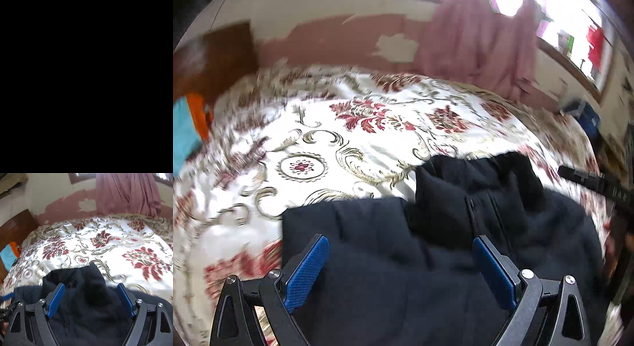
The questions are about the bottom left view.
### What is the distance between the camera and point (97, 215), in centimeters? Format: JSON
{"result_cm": 83.2}

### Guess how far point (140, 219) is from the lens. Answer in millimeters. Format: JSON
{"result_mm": 504}

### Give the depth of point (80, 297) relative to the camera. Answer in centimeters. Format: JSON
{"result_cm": 18.9}

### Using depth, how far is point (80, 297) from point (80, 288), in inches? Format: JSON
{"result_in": 1.0}

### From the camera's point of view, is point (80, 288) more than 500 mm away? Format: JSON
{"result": false}

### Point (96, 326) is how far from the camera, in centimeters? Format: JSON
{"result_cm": 13.1}

